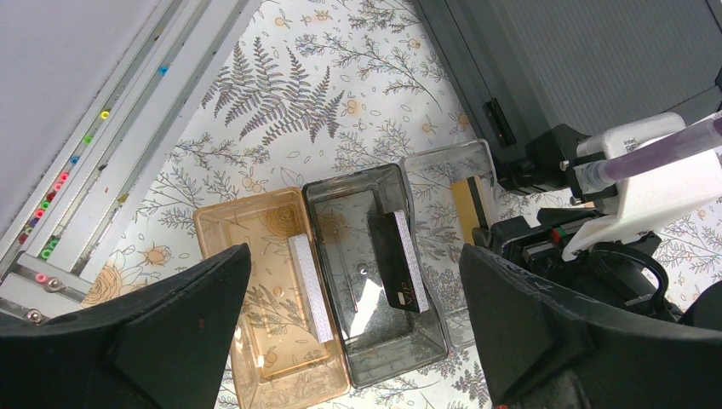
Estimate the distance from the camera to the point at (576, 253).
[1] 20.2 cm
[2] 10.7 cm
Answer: [1] 20.2 cm
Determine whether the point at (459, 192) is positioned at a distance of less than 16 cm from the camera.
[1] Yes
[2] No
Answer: [2] No
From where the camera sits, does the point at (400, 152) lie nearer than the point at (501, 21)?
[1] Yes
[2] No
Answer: [2] No
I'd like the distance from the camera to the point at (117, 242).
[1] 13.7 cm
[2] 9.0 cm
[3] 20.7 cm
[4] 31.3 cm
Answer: [4] 31.3 cm
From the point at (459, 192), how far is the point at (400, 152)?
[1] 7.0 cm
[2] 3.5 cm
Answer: [1] 7.0 cm
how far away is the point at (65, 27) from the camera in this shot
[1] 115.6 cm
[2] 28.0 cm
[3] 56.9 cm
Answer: [2] 28.0 cm
